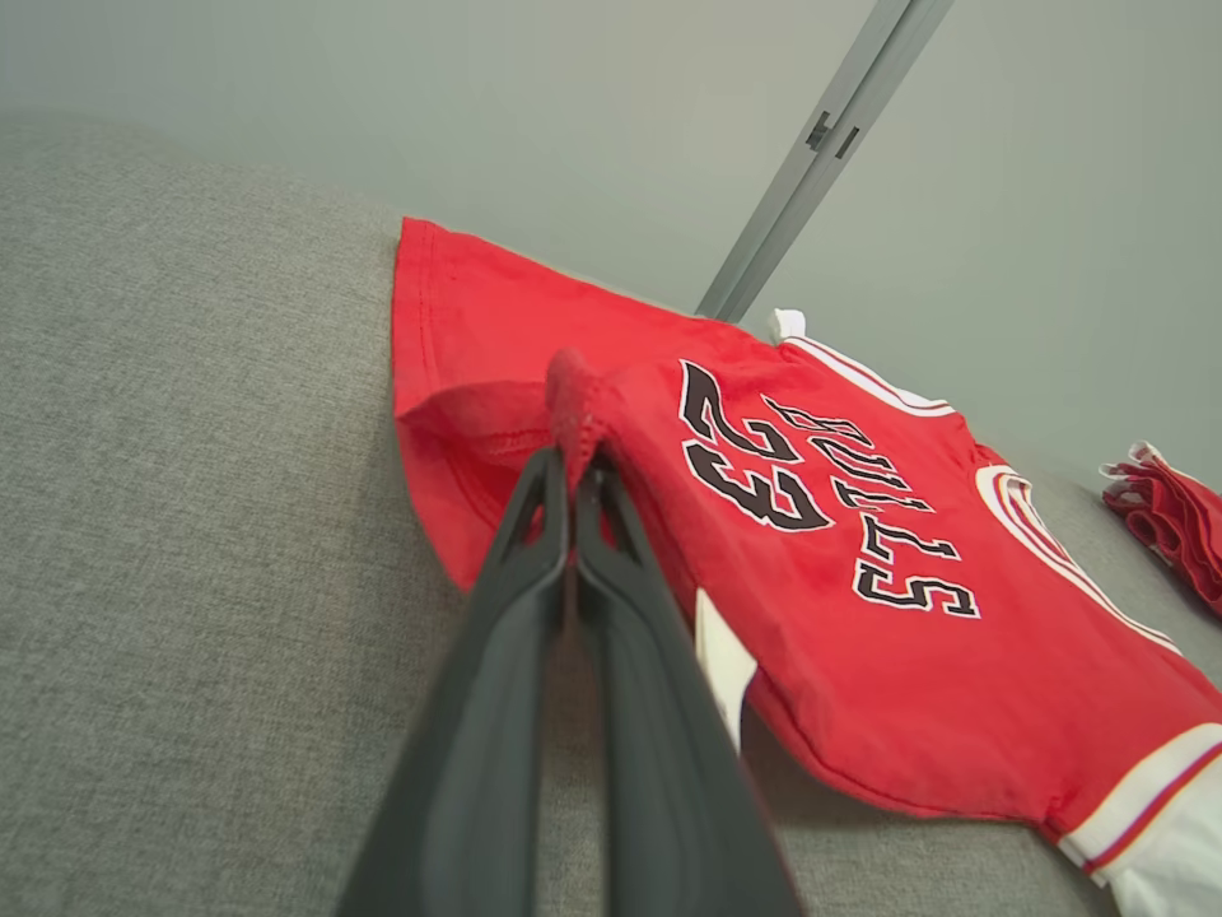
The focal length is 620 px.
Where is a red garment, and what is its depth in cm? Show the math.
Pixel: (965, 692)
Edge pixels: (392, 326), (1204, 765)
Size in pixels = √((1204 − 392)² + (765 − 326)²) = 923 px
True size ≈ 35.3 cm
Distance = focal length × true size ÷ size in pixels = 620 × 35.3 ÷ 923 = 23.7 cm
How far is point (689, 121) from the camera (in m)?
0.621
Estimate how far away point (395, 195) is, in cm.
66.5
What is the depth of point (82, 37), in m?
0.562
